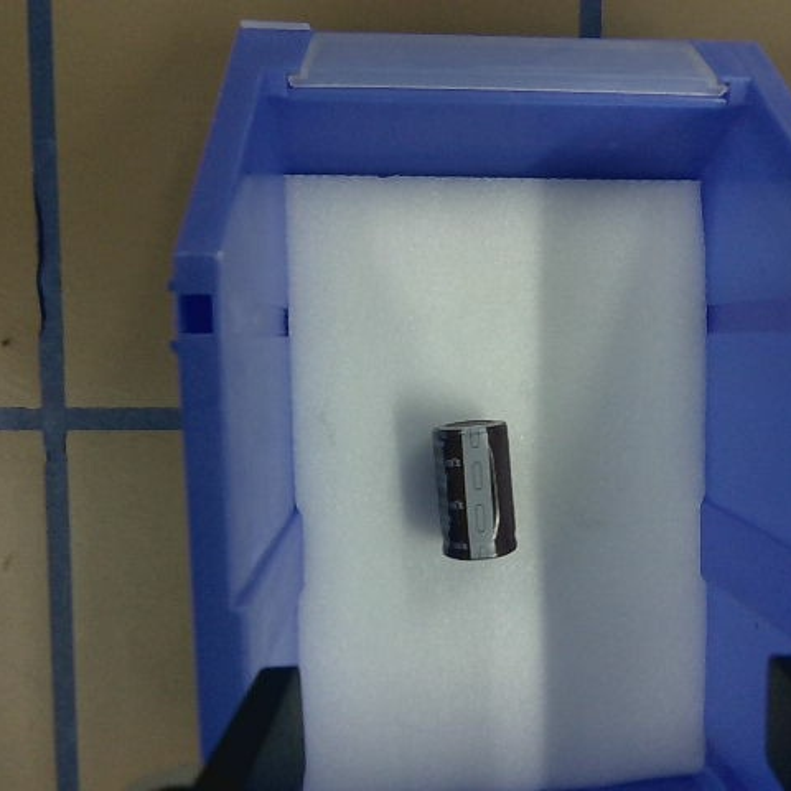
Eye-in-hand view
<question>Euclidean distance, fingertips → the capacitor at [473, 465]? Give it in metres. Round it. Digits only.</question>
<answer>0.15</answer>
